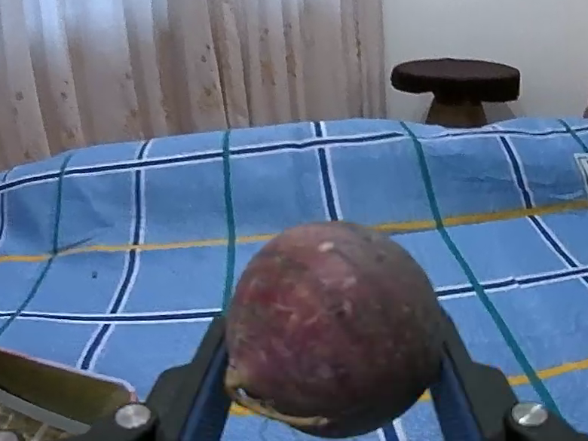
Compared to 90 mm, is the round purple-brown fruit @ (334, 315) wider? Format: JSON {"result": false}
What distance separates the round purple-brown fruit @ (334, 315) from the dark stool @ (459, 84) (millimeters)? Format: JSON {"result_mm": 1985}
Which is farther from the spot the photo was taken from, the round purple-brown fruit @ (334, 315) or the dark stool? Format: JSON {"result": "dark stool"}
